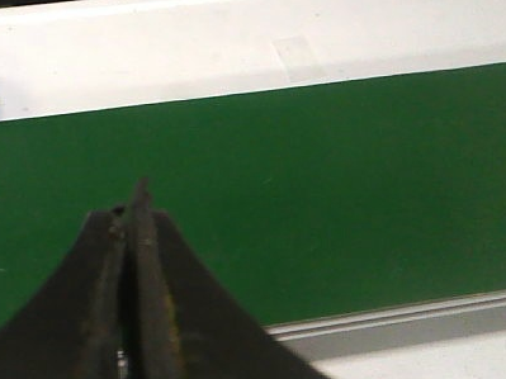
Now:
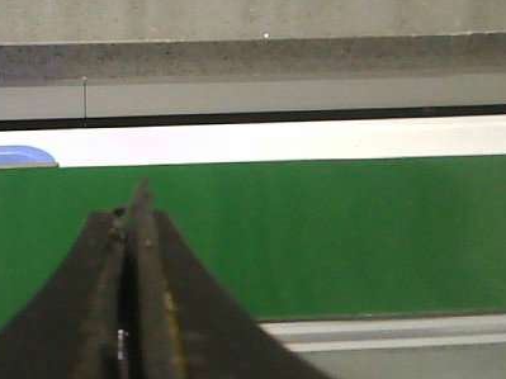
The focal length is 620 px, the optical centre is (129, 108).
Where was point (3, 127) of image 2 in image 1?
out of view
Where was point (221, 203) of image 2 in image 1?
[173, 164]
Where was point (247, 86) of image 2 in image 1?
out of view
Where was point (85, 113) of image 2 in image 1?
out of view
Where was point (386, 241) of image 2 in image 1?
[346, 207]
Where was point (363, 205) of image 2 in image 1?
[324, 156]
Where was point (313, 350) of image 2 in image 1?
hidden
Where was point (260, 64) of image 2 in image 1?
out of view
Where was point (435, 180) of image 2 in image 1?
[402, 110]
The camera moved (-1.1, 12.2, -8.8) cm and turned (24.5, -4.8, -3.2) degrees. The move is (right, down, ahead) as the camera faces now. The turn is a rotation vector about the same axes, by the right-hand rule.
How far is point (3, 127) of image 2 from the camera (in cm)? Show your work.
Same point in image 1: out of view, so can't triangulate
Estimated depth ≈ 63.0 cm
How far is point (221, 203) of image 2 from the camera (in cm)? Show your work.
Same point in image 1: (173, 164)
Lens distortion: small
With the camera's turn undone = (173, 164) rotated by (-24.5, 4.8, 3.2) degrees = (225, 468)
Parallax in y = 468 - 203 = 265 px
Pixels from centre = 468 - 108 = 360 px
Depth = (focal length · move down - pixels from centre · move ahead) / parallax = (620 · 12.2 - 360 · (-8.8)) / 265 = (7564 - (-3168)) / 265 = 10732 / 265 = 40.5 cm
